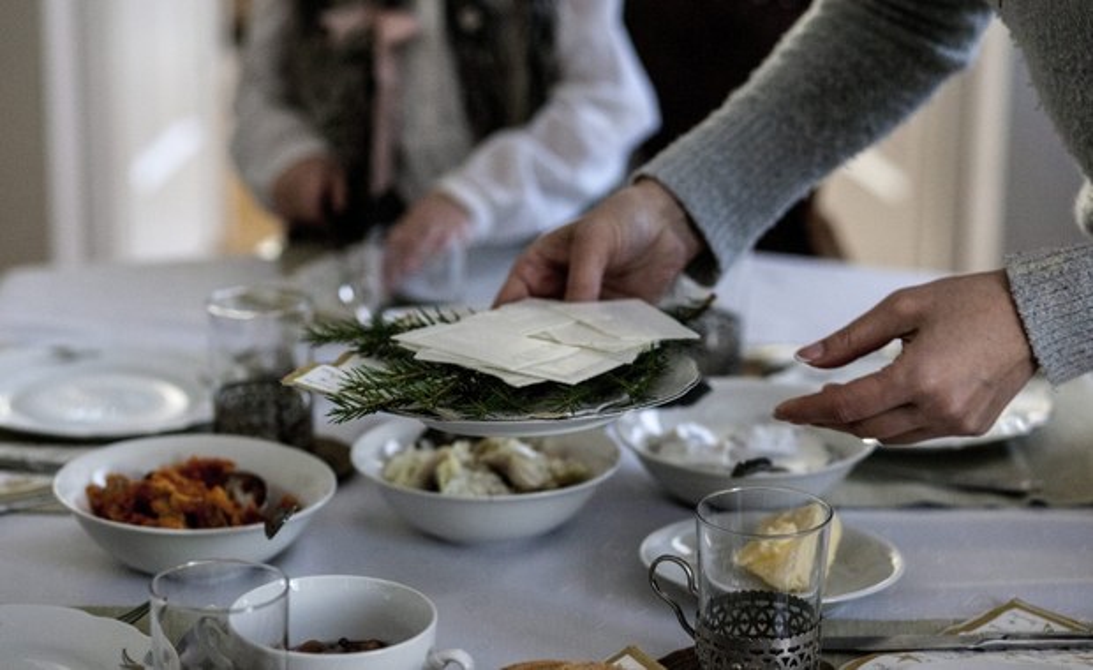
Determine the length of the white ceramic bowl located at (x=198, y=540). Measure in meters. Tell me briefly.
Probably 0.17 m.
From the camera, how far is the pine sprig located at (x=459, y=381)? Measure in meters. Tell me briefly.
I'd estimate 1.30 m.
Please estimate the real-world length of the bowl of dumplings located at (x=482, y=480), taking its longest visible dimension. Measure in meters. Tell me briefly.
Probably 0.15 m.
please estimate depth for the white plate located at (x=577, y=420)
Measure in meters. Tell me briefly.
Around 1.28 m.
